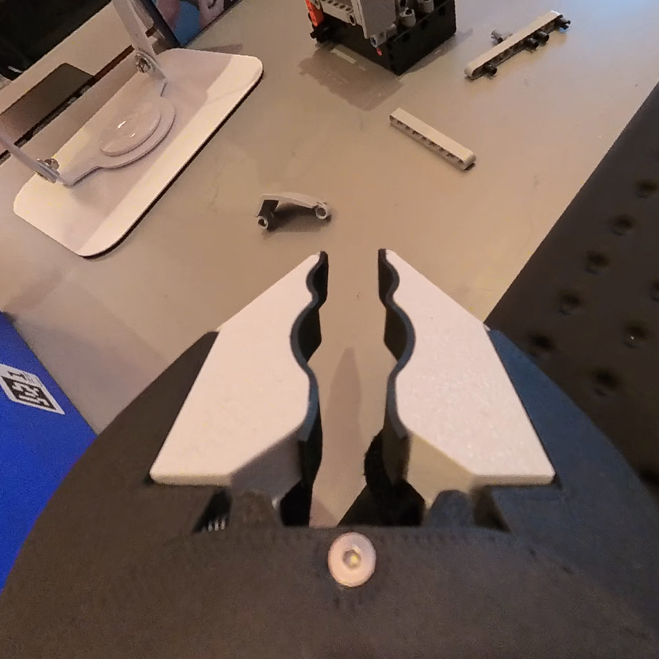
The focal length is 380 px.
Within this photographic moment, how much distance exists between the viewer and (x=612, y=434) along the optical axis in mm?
124

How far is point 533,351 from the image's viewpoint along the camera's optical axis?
0.14 meters

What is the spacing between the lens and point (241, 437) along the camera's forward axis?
0.07 meters

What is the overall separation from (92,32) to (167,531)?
2.197 feet

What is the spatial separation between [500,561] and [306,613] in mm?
25

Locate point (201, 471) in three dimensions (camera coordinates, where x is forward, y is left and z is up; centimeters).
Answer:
(6.8, 2.1, -2.3)

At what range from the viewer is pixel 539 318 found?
0.15m

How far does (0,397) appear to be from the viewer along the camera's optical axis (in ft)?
0.62

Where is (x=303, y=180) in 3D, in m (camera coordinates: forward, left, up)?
(0.250, 0.016, 0.101)

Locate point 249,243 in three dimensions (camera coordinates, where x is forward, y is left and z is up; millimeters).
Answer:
(245, 51, 57)

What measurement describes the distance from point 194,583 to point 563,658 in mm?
43

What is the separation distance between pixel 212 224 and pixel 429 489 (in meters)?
0.24

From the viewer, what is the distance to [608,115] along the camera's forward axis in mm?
190

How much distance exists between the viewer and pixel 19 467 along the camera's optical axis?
0.15 meters

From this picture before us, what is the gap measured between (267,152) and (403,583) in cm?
28.3

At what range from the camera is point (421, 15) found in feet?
0.79

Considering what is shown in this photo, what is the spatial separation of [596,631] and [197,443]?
0.06 meters

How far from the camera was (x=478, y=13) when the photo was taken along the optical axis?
0.840 feet
